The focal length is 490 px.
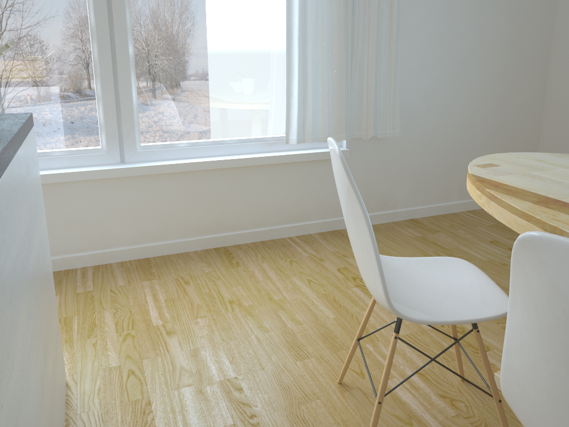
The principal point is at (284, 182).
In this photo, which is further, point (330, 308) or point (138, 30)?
point (138, 30)

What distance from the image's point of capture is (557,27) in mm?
3565

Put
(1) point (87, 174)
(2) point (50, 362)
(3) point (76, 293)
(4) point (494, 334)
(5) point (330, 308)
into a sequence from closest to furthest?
1. (2) point (50, 362)
2. (4) point (494, 334)
3. (5) point (330, 308)
4. (3) point (76, 293)
5. (1) point (87, 174)

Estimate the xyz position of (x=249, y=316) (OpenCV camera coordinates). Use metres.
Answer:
(-0.16, 0.59, 2.19)

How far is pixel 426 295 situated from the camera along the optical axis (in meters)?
1.43

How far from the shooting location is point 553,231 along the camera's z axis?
3.86 ft

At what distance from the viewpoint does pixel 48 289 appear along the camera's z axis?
1450 mm

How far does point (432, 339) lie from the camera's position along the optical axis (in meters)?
2.00

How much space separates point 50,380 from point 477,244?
2.48m

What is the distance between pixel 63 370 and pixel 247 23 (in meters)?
2.01

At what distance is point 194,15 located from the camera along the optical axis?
107 inches

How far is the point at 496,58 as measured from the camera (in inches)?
136

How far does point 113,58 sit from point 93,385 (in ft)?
5.44

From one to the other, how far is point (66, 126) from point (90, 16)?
58 cm

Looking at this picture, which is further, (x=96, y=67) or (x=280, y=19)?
(x=280, y=19)

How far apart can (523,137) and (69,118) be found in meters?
3.16

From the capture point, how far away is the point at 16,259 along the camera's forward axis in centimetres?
95

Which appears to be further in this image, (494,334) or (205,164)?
(205,164)

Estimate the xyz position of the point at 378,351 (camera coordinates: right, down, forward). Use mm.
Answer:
(366, 659, 1923)

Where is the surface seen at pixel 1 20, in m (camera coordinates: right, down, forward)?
(-1.37, -0.78, 2.38)

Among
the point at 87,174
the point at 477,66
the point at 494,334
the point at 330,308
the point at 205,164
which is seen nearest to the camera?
the point at 494,334

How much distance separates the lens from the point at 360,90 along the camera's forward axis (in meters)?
3.01

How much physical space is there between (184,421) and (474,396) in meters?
0.97
